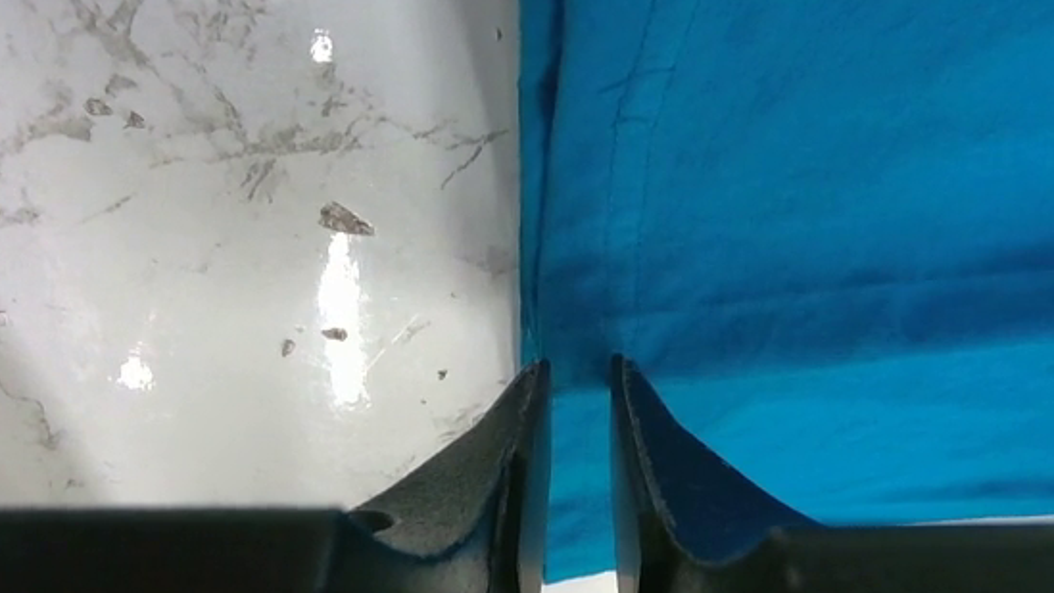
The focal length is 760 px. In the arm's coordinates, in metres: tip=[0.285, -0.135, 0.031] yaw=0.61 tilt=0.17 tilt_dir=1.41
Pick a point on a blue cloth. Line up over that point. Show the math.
Blue cloth: pixel (853, 77)
Where the gripper would land: (567, 316)
Gap right in the picture ≈ 0.049 m
Gap up in the picture ≈ 0.055 m
Picture right, in the arm's axes = (cos(yaw), sin(yaw)) = (cos(0.61), sin(0.61)) = (0.820, 0.573)
Picture up, in the arm's axes = (-sin(yaw), cos(yaw)) = (-0.573, 0.820)
Move = gap right × picture right + gap up × picture up = 0.049 × (0.820, 0.573) + 0.055 × (-0.573, 0.820) = (0.009, 0.073) m
New position = tip + move = (0.285, -0.135) + (0.009, 0.073) = (0.294, -0.062) m
Distance to move = √(0.009² + 0.073²) = 0.074 m
Lined up before moving (within 0.02 m)? 0.074 ≥ 0.02, so no
